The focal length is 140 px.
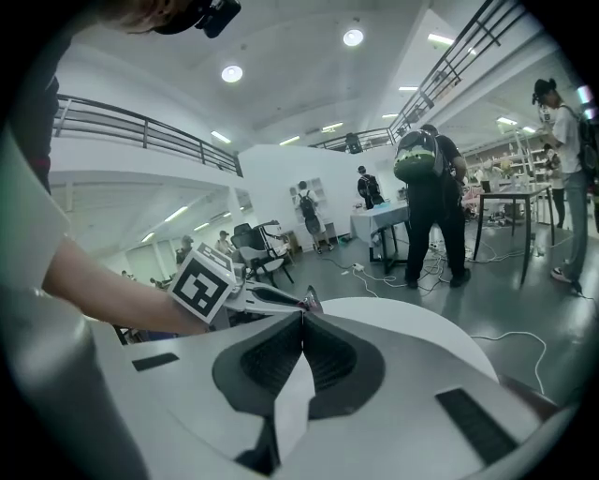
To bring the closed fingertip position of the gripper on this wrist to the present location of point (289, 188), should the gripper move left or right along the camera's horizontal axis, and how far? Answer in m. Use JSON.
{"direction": "left", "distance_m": 0.350}

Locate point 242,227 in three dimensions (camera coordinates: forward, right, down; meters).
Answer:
(2.736, -1.175, -0.244)

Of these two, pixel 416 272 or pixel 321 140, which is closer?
pixel 416 272

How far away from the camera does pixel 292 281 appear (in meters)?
2.37

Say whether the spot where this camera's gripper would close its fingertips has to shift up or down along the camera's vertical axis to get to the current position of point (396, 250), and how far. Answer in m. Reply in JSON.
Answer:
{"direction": "down", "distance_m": 0.141}

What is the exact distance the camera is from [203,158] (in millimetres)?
3095

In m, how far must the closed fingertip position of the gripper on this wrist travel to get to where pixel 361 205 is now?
2.13

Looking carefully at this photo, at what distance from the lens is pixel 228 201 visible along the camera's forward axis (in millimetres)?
3915

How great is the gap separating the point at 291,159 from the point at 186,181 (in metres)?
3.17

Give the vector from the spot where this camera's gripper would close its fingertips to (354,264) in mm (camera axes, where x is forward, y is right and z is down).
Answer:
(2137, 901, 372)

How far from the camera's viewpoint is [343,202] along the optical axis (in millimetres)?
4356

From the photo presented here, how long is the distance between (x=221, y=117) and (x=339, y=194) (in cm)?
579.6

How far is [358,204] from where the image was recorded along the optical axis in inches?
77.21

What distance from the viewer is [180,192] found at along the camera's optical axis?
10.394ft

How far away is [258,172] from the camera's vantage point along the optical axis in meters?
4.50

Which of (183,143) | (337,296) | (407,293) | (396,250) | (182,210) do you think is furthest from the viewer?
(182,210)

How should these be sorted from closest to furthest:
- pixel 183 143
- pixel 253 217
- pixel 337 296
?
pixel 337 296 → pixel 183 143 → pixel 253 217

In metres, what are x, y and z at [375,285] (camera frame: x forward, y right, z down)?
(1.572, 0.926, 0.569)

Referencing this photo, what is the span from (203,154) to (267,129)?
5.06m

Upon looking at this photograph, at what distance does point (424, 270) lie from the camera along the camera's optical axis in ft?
4.74

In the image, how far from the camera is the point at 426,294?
3.496ft

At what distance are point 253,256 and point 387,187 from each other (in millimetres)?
7436

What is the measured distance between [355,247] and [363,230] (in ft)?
5.28

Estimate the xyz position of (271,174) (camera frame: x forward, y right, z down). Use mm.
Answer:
(4446, -968, -2171)

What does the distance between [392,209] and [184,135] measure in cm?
474.7

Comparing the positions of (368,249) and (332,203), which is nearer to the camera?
(368,249)

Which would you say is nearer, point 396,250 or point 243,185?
point 396,250
